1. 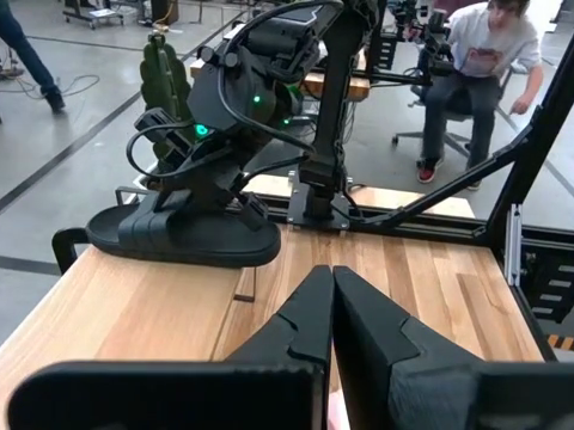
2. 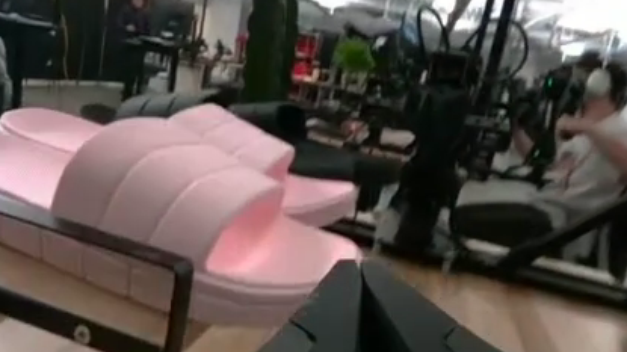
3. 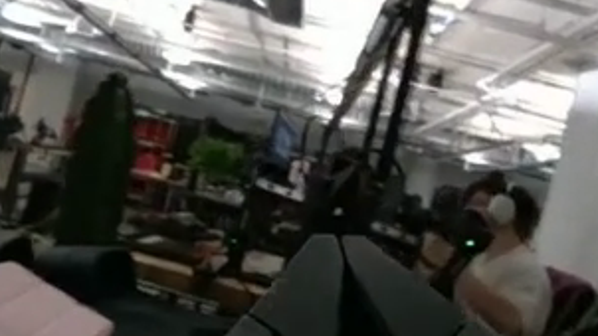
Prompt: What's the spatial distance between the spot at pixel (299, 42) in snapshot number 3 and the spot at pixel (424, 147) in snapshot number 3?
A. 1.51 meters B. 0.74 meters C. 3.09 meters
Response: A

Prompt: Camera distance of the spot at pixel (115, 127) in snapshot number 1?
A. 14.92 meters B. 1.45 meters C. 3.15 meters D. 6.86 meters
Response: C

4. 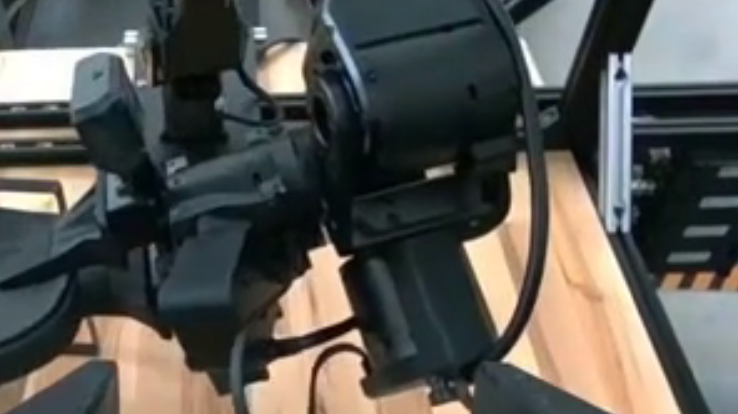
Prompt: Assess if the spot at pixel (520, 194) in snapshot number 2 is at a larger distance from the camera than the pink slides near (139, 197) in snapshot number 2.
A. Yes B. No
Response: A

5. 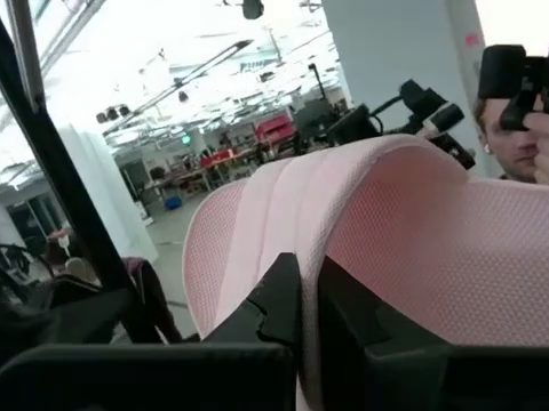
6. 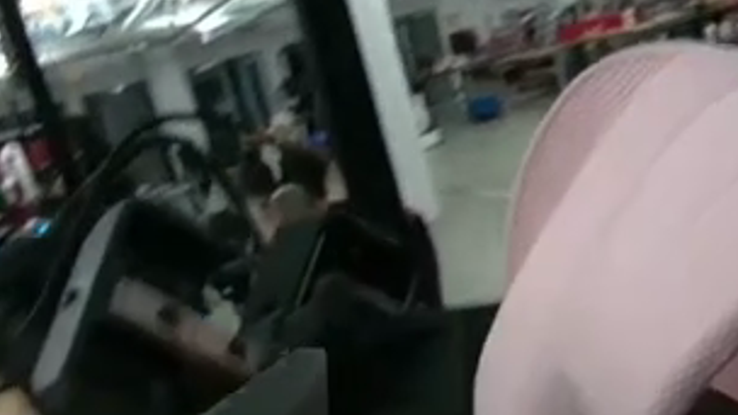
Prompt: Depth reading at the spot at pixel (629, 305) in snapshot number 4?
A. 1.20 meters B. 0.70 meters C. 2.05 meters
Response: B

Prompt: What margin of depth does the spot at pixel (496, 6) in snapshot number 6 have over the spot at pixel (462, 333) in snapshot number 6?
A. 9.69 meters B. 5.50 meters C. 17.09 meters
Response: B

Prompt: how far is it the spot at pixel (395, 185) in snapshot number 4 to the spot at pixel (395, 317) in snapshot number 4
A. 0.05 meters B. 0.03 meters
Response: A

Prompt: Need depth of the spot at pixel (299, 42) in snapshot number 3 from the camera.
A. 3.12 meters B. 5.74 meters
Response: B

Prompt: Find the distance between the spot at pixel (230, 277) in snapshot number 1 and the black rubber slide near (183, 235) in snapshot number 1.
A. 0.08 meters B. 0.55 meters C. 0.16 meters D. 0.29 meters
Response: A

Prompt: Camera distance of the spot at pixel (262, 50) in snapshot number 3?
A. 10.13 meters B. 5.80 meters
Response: B

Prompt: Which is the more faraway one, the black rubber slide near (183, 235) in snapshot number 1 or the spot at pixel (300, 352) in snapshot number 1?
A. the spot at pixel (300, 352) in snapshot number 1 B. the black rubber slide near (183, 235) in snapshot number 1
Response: B

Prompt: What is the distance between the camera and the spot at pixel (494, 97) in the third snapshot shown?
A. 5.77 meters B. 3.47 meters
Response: A

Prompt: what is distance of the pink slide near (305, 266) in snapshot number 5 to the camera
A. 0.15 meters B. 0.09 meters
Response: B

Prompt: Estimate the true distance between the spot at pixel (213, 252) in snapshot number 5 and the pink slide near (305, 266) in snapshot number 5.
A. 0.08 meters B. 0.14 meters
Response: A

